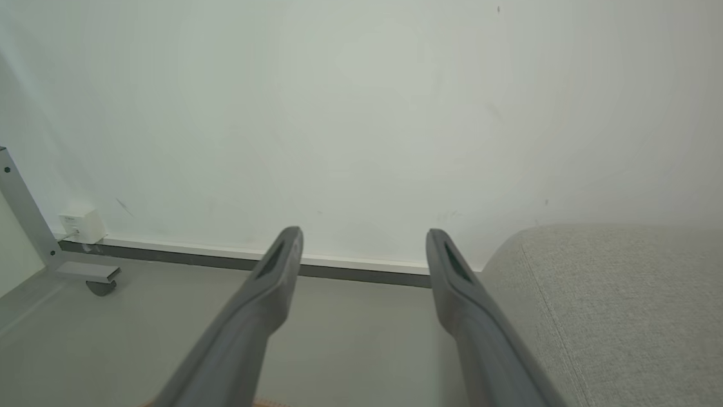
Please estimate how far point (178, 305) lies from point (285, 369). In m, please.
0.344
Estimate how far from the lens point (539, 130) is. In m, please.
0.568
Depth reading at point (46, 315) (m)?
0.734
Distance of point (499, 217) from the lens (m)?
0.661
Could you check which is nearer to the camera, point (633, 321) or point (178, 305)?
point (633, 321)
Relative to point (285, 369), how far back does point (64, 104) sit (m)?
0.120
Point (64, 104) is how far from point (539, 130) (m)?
1.028
